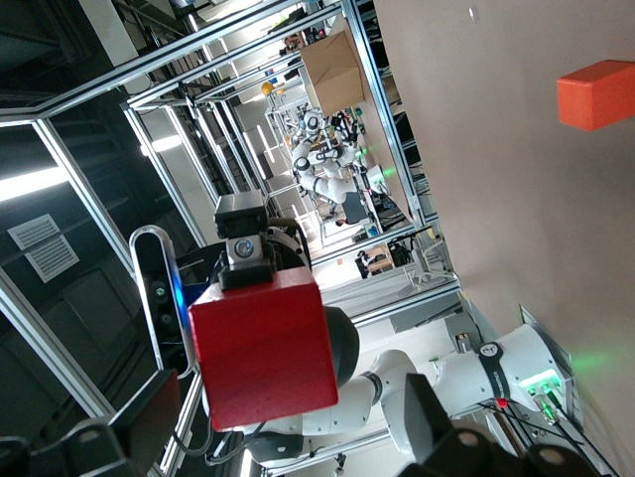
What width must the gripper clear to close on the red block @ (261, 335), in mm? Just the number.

52

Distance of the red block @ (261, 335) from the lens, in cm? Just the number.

15.2

